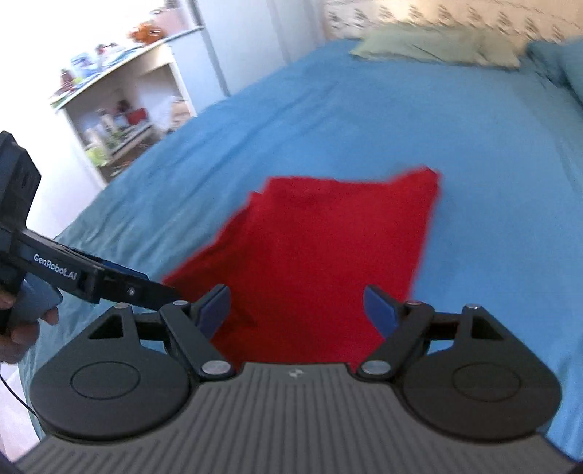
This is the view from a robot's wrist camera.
- front-most of point 425,290, point 266,142: point 425,290
- nearer the camera, point 396,49 or point 245,205: point 245,205
- lens-to-point 434,95 distance (centimetres): 54.9
